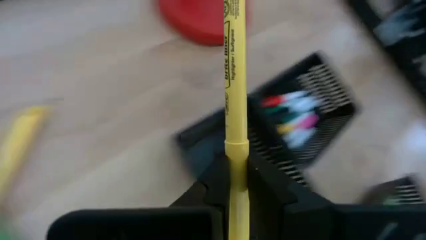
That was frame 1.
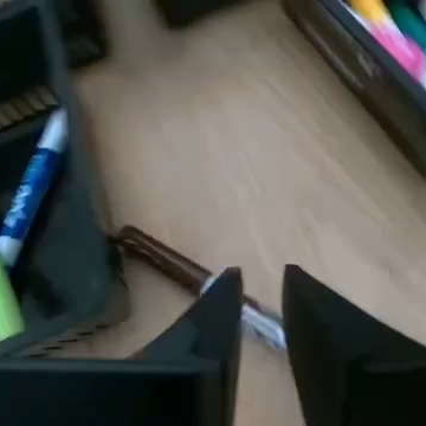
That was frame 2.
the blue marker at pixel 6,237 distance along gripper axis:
6.4 centimeters
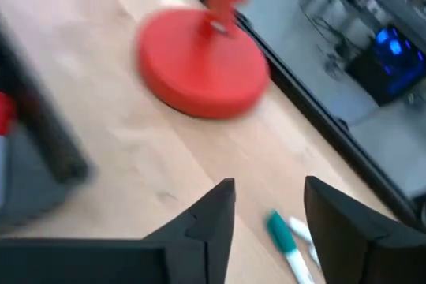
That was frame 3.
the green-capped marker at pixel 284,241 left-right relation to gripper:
Right
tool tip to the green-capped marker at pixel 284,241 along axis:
8.5 centimeters
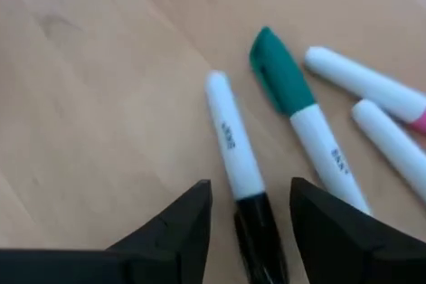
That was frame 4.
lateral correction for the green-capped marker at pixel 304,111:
2.3 centimeters right
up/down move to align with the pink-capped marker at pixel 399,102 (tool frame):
2.8 centimeters up
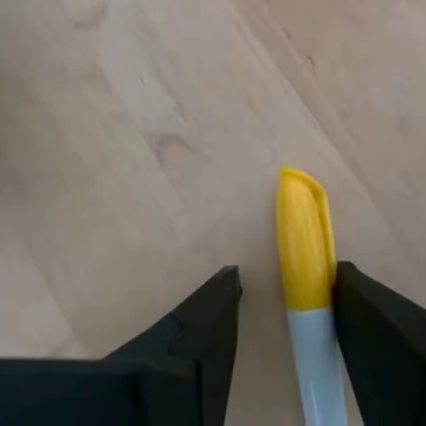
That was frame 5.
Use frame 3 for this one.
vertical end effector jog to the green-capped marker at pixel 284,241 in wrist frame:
10.4 centimeters down
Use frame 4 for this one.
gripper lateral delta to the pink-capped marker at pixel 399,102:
6.4 centimeters right
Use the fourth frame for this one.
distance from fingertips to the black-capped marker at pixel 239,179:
0.5 centimeters
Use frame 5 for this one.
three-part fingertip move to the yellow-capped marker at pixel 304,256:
0.4 centimeters right, 1.3 centimeters up and 1.0 centimeters back
